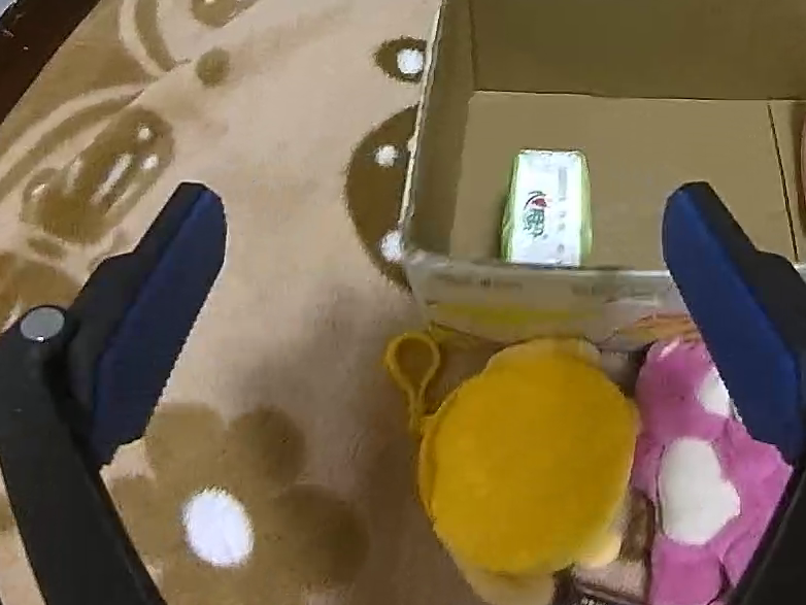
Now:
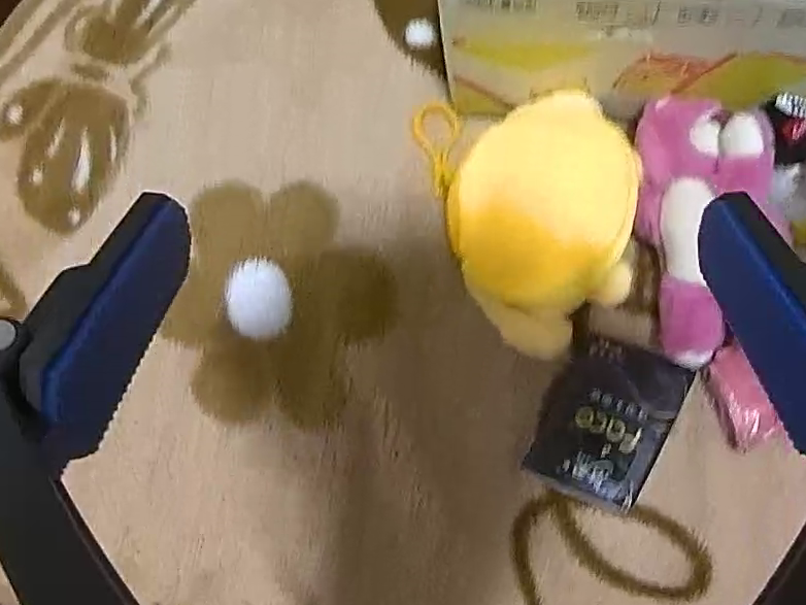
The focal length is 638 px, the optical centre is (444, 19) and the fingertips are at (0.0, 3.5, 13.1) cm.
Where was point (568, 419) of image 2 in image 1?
out of view
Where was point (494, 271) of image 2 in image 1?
[469, 537]
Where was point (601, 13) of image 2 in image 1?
[599, 291]
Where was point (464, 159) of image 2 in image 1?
[440, 411]
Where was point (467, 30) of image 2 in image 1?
[442, 297]
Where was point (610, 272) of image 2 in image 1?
[598, 539]
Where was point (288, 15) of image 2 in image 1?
[254, 211]
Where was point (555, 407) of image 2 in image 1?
out of view
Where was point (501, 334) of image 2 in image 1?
[476, 591]
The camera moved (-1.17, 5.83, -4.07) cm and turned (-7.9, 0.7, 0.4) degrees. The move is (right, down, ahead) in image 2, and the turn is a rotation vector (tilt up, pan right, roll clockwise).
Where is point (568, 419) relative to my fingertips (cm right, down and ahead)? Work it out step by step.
In image 1: out of view, so can't triangulate
Estimated depth: about 19.9 cm
Right of the camera: about 4.6 cm
Down from the camera: about 14.8 cm
Offset = (right, down, depth) - fingertips = (4.6, 14.8, 19.9) - (0.0, 3.5, 13.1) = (4.6, 11.3, 6.8) cm
Between the fingers? no
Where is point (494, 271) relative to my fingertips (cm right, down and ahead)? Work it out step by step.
In image 1: (469, 537)
Lens distortion: too large to triangulate
Estimated depth: about 22.9 cm
Right of the camera: about 1.9 cm
Down from the camera: about 9.6 cm
Offset = (right, down, depth) - fingertips = (1.9, 9.6, 22.9) - (0.0, 3.5, 13.1) = (1.9, 6.1, 9.8) cm
Between the fingers? no
